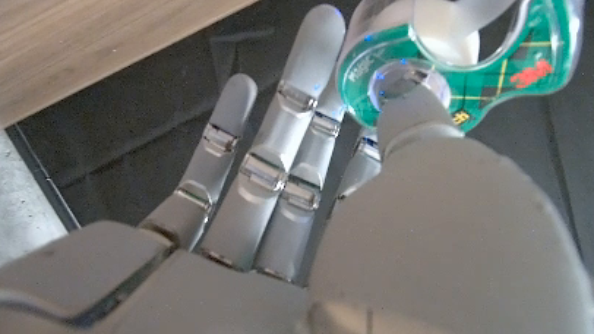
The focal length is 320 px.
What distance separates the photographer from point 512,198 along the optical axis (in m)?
0.060

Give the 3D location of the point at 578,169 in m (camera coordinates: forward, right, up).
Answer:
(0.451, 0.385, -0.005)

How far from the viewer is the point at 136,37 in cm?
38.9

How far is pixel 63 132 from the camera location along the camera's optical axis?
0.545m

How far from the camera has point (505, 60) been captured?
0.346 feet

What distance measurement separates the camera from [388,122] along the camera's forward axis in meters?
0.099

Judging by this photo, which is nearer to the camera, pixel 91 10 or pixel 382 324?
pixel 382 324

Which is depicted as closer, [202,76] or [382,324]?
[382,324]

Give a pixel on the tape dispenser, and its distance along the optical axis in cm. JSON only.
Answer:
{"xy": [464, 63], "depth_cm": 11.0}

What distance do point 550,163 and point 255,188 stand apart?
49.5 cm

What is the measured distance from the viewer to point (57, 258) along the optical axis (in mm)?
62

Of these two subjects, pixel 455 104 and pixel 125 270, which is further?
pixel 455 104

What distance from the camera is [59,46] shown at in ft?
1.073

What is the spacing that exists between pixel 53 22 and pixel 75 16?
0.058ft

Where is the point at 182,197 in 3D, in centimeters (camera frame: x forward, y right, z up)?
(11.9, -4.2, -1.1)

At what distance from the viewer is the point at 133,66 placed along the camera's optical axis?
50.7 centimetres

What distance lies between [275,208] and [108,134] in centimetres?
51.4

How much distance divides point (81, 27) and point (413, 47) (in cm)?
32.5
